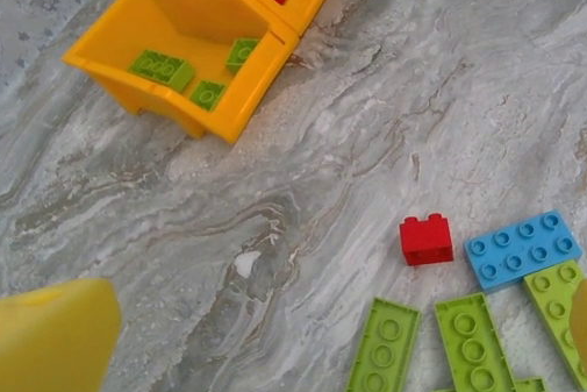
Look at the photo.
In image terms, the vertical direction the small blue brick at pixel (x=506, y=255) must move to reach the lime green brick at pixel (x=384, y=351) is down.
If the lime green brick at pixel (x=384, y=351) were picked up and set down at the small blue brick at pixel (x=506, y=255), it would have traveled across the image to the right.
